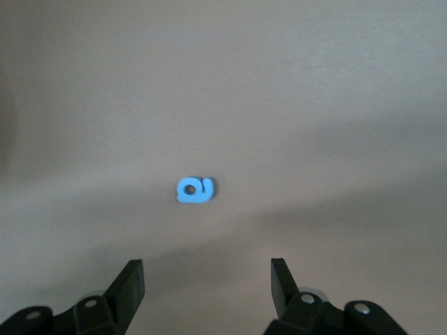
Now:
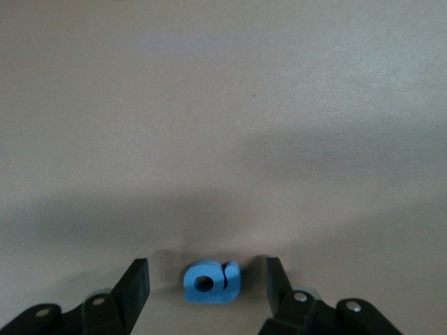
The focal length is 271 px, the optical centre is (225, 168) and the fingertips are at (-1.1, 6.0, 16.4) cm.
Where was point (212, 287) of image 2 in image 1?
[195, 192]
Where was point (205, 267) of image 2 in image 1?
[190, 179]
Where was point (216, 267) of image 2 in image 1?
[198, 180]
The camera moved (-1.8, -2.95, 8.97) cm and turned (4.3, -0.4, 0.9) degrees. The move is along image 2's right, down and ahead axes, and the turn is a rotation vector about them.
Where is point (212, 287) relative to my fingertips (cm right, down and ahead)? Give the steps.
In image 1: (195, 192)
Lens distortion: small
Corrected for the turn = (195, 192) rotated by (-4.3, 0.4, -0.9) degrees = (197, 213)
Parallax in y = 213 - 287 = -74 px
Pixels from centre = 213 - 168 = 45 px
Depth = (focal length * move down - pixels from centre * move ahead) / parallax = (271 * (-2.95) - 45 * 8.97) / (-74) = (-799.45 - 403.65) / (-74) = -1203.1 / (-74) = 16.3 cm
Right of the camera = (x - centre x) * depth / focal length = (212 - 225) * 16.3 / 271 = -0.8 cm
Down from the camera = (y - centre y) * depth / focal length = (287 - 168) * 16.3 / 271 = 7.2 cm
From the fingertips = (right, down, depth) - fingertips = (-0.8, 7.2, 16.3) - (-1.1, 6.0, 16.4) = (0.3, 1.2, -0.1) cm
Would the fingertips close on that exact spot? maybe
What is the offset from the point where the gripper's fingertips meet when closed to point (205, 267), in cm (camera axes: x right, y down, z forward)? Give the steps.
In image 1: (190, 179)
Lens distortion: small
Corrected for the turn = (190, 179) rotated by (-4.3, 0.4, -0.9) degrees = (192, 200)
Parallax in y = 200 - 267 = -67 px
Pixels from centre = 200 - 168 = 32 px
Depth = (focal length * move down - pixels from centre * move ahead) / parallax = (271 * (-2.95) - 32 * 8.97) / (-67) = (-799.45 - 287.04) / (-67) = -1086.49 / (-67) = 16.2 cm
Right of the camera = (x - centre x) * depth / focal length = (205 - 225) * 16.2 / 271 = -1.2 cm
Down from the camera = (y - centre y) * depth / focal length = (267 - 168) * 16.2 / 271 = 5.9 cm
From the fingertips = (right, down, depth) - fingertips = (-1.2, 5.9, 16.2) - (-1.1, 6.0, 16.4) = (-0.1, -0.1, -0.2) cm
Would the fingertips close on that exact spot? yes
